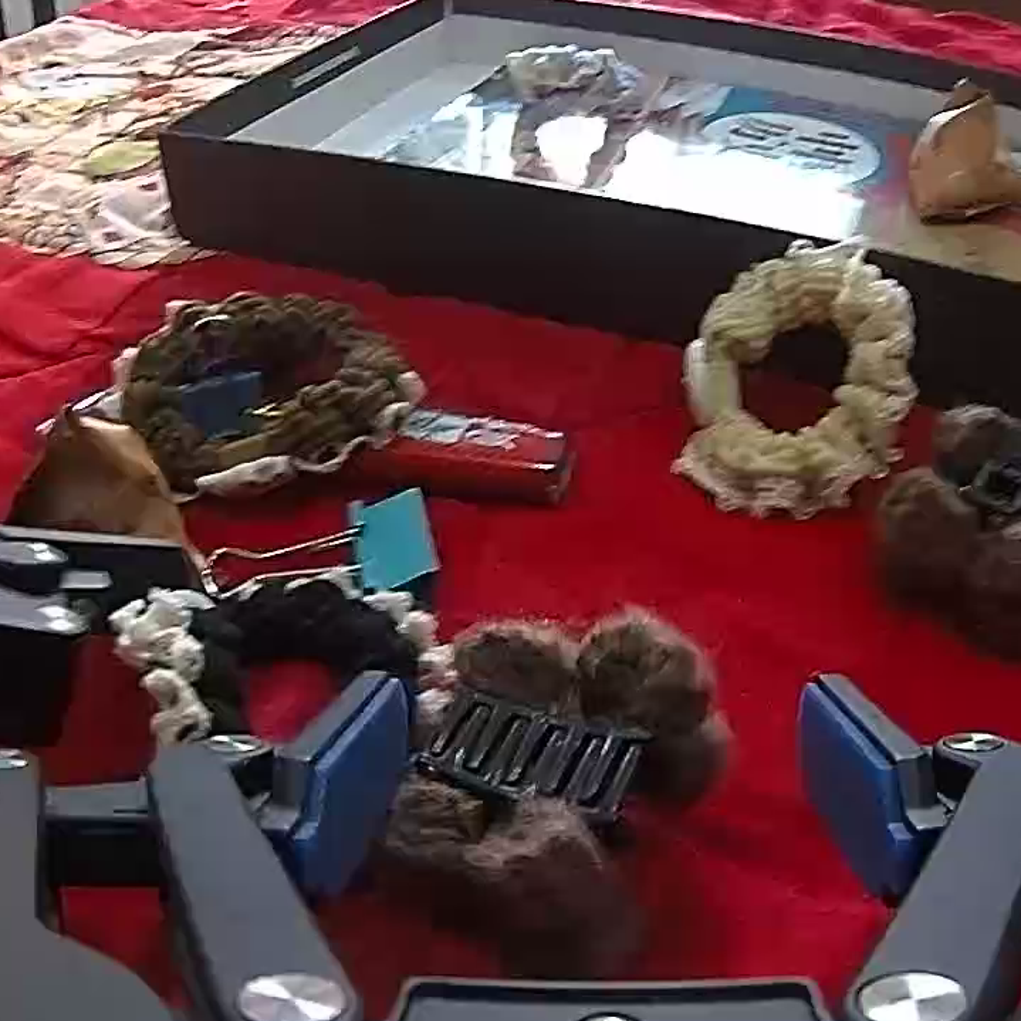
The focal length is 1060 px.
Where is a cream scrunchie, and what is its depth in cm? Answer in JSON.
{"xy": [798, 382], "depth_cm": 28.7}
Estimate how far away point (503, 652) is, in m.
0.151
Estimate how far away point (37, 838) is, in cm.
7.0
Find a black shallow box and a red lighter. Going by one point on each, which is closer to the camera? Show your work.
Black shallow box: pixel (614, 246), depth ≈ 29.0 cm
Red lighter: pixel (480, 442), depth ≈ 24.9 cm
Compare the depths: 24.9 < 29.0
Closer to the camera: red lighter
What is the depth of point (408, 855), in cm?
13.0
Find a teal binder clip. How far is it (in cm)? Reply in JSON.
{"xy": [395, 538], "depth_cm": 22.2}
